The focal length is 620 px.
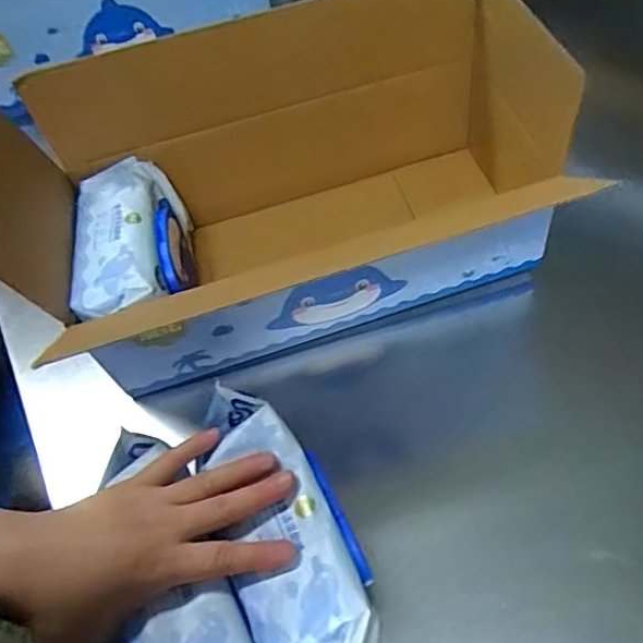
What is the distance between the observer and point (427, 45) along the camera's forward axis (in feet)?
1.925

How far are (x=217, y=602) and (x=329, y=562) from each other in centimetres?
6.9

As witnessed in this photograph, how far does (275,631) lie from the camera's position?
35.6cm

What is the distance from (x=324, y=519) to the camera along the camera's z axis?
38.8 centimetres

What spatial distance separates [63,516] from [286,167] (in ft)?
1.387

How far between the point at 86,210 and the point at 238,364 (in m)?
0.195

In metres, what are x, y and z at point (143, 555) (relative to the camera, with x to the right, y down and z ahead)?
(-0.099, 0.131, 0.359)

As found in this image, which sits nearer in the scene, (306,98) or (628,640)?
(628,640)

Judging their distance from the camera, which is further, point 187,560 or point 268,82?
point 268,82

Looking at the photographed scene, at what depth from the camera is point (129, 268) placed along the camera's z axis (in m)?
0.518

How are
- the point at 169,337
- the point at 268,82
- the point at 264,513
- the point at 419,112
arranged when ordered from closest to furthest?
the point at 264,513 → the point at 169,337 → the point at 268,82 → the point at 419,112

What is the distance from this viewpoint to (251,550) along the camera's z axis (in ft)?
1.232

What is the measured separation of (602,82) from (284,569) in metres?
0.899

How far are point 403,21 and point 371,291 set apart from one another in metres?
0.248

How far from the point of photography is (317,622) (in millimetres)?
352

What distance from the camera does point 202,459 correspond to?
42.4 centimetres

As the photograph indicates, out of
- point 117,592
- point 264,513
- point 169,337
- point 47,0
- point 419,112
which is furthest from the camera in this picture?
point 47,0

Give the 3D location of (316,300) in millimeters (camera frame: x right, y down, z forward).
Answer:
(-4, -18, 540)

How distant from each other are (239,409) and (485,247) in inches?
10.22

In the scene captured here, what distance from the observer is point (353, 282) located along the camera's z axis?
20.99 inches

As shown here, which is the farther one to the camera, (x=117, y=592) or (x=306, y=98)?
(x=306, y=98)

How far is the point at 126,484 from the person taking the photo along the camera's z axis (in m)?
0.405

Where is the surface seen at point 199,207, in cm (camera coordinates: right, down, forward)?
(-13.0, -12.3, 68.5)
